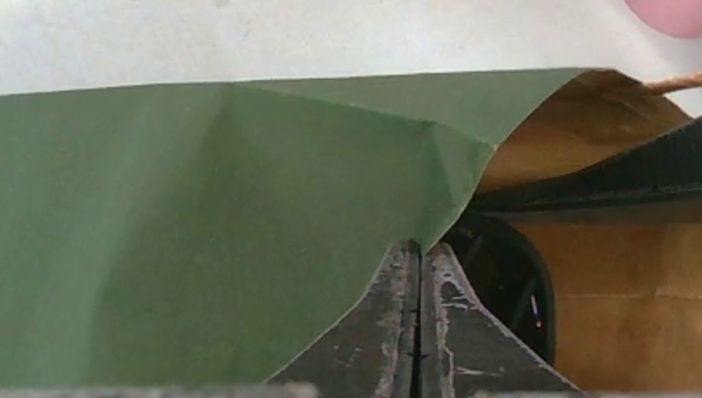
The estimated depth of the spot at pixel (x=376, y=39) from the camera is 21 inches.
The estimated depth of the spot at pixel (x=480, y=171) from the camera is 5 inches.
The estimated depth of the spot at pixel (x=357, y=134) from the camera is 6 inches.
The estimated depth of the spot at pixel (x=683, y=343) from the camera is 9 inches.
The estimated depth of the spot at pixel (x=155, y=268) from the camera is 8 inches.
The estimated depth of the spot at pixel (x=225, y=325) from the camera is 7 inches.
